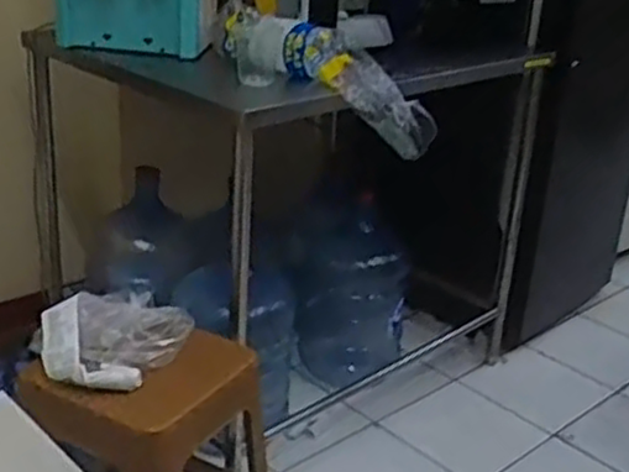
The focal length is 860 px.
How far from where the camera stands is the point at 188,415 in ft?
4.054

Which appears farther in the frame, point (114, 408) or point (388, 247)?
point (388, 247)

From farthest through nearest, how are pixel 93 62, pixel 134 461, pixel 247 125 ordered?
pixel 93 62, pixel 247 125, pixel 134 461

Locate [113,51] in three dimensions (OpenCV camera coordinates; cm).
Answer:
(-36.5, -33.5, 156.6)

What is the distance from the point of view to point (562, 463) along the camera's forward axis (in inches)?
67.80

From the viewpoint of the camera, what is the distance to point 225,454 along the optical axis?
1.514 m

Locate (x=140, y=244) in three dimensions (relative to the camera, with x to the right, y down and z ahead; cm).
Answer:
(-35.9, 1.7, 178.0)

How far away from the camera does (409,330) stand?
198.2 cm

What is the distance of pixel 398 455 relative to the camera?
1.813 metres

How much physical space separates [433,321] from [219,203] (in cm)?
66.7

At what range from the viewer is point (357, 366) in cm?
196.4

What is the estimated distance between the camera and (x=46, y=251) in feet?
6.075

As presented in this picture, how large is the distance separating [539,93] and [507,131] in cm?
12.5

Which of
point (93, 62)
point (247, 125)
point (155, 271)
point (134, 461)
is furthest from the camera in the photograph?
point (155, 271)

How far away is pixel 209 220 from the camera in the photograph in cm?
162.0

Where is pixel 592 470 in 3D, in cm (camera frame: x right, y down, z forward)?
(56.8, 47.8, 174.0)

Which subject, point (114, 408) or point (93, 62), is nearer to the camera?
point (114, 408)

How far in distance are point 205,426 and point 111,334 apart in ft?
0.638

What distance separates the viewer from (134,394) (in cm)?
120.6

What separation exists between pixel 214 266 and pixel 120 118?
0.437m

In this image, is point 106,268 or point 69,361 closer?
point 69,361

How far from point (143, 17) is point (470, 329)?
1024 millimetres

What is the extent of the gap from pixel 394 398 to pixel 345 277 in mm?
295
